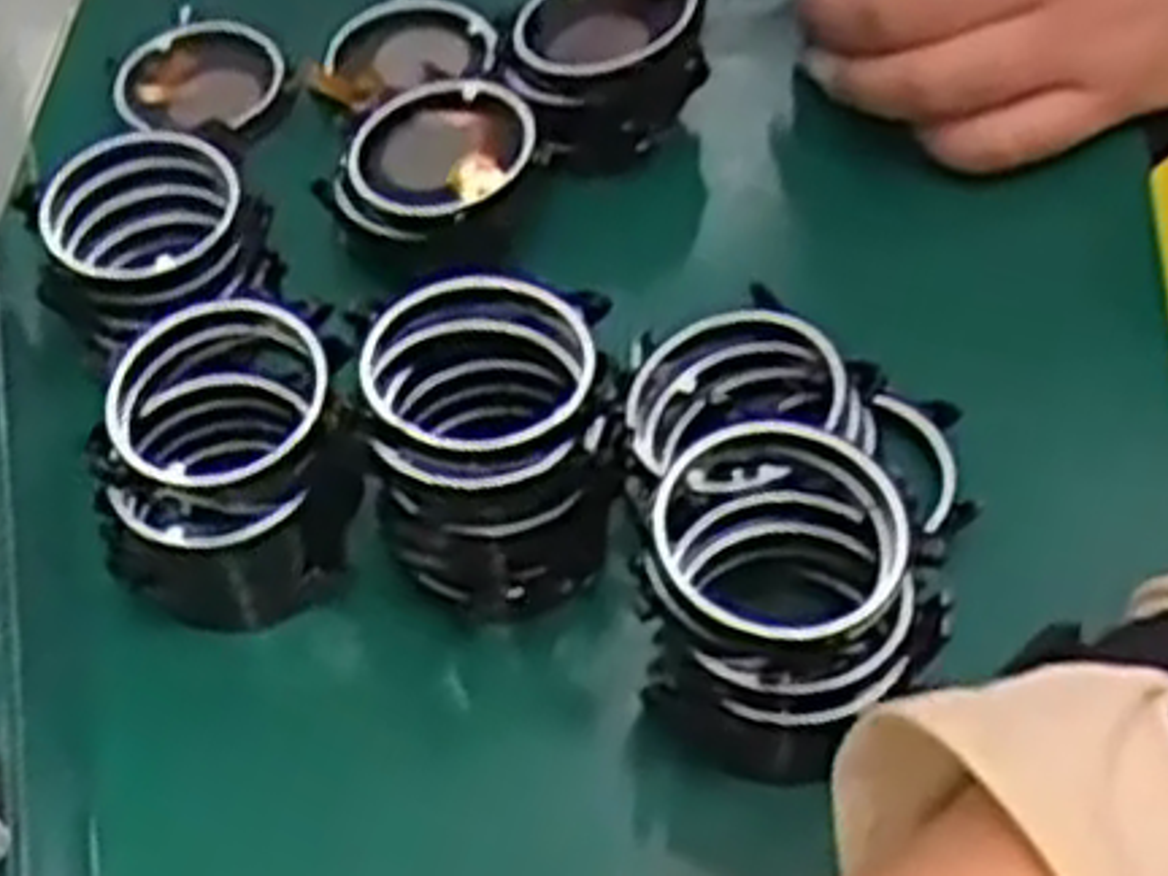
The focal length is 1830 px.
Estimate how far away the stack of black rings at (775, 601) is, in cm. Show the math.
Edges: (793, 420), (793, 783)
Real size ~ 6.9 cm
Apparent size = 783 - 420 = 363 px
Distance = focal length * real size / apparent size = 1830 * 6.9 / 363 = 34.8 cm
